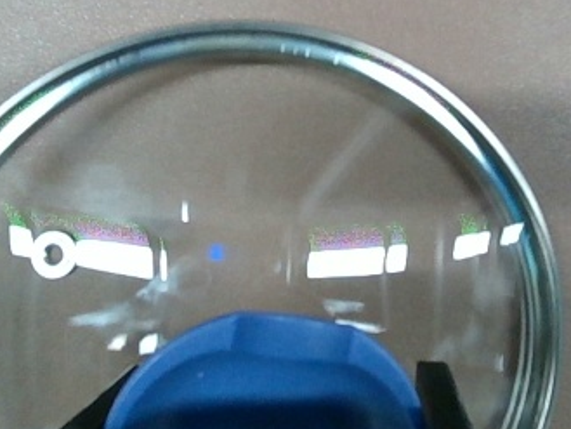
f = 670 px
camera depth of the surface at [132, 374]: 14.3 centimetres
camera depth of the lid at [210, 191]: 19.2 centimetres
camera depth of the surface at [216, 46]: 18.1 centimetres
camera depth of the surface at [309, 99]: 18.6 centimetres
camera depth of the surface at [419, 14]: 18.2 centimetres
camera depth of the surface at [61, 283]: 19.7 centimetres
